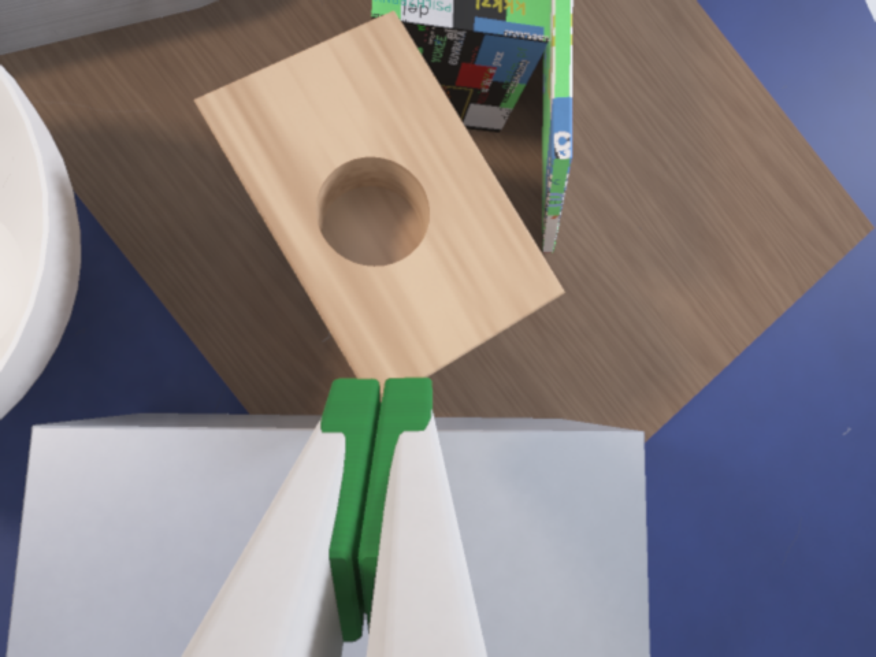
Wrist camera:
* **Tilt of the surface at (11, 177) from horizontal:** 43°
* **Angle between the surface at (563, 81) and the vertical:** 73°
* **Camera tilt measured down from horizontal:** 79°
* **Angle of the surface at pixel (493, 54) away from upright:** 0°
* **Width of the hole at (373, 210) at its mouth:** 2.7 centimetres
